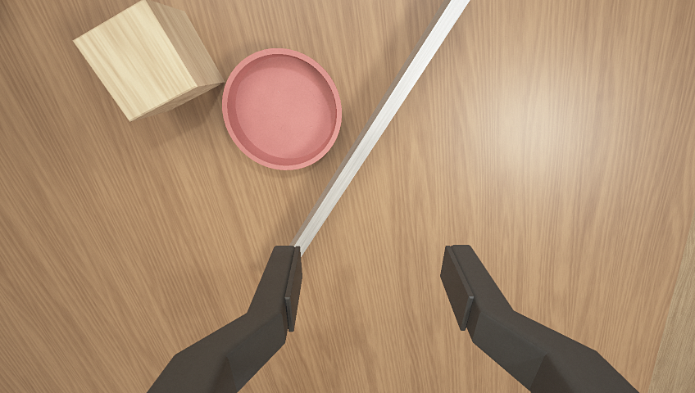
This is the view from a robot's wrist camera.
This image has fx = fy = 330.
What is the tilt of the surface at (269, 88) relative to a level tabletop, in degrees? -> 0 deg
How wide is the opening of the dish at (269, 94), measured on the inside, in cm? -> 6.7cm
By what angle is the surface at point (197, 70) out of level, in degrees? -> 90 deg
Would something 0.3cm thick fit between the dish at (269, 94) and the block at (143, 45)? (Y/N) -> Y
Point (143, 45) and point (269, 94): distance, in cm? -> 7.0cm
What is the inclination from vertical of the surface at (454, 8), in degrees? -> 90 deg
